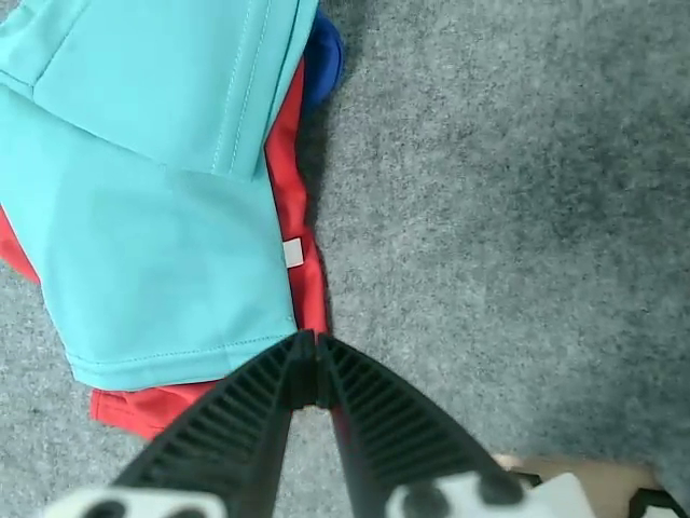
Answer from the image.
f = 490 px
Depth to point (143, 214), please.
212mm
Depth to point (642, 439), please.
214mm
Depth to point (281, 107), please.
204mm
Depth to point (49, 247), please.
229mm
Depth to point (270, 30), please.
188mm
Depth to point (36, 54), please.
202mm
